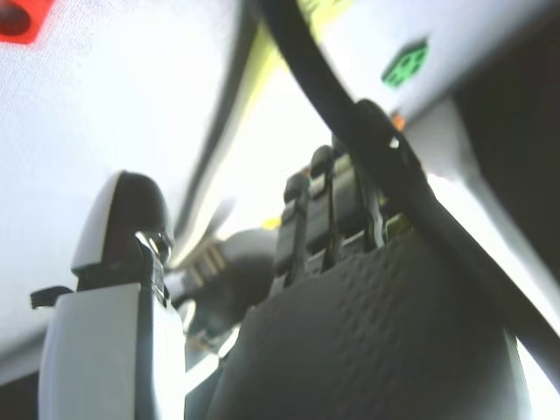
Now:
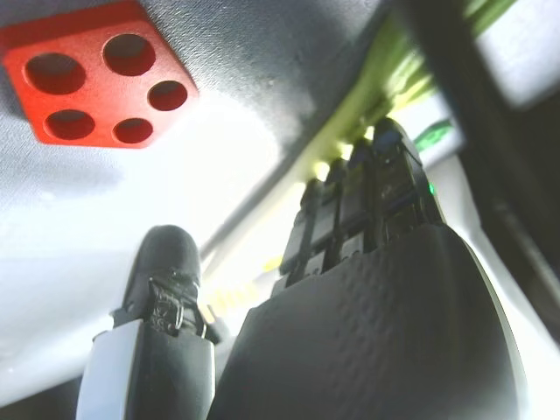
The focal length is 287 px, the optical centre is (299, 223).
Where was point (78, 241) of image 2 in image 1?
[18, 176]
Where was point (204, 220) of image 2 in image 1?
[153, 155]
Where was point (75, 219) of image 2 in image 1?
[3, 147]
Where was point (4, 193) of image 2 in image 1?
out of view
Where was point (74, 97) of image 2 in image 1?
out of view
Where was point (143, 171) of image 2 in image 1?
[56, 86]
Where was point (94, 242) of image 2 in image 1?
[38, 179]
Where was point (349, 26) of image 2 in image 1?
out of view
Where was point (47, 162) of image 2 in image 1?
out of view
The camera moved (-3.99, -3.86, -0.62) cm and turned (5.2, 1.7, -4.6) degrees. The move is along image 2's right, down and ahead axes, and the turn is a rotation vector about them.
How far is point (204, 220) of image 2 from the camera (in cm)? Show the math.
Match in image 1: (153, 155)
Lens distortion: small
With the camera's turn undone = (153, 155) rotated by (-5.2, -1.7, 4.6) degrees = (150, 169)
Disparity in x = 150 − 204 = -54 px
Pixels from centre = 150 − 299 = -149 px
Depth = (focal length × move right − pixels from centre × move ahead) / disparity = (287 × (-3.99) − (-149) × (-0.62)) / (-54) = (-1145.13 − 92.38) / (-54) = -1237.51 / (-54) = 22.9 cm
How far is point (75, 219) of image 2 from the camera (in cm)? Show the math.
Match in image 1: (3, 147)
Lens distortion: too large to triangulate
Depth by eye ≈ 16.0 cm
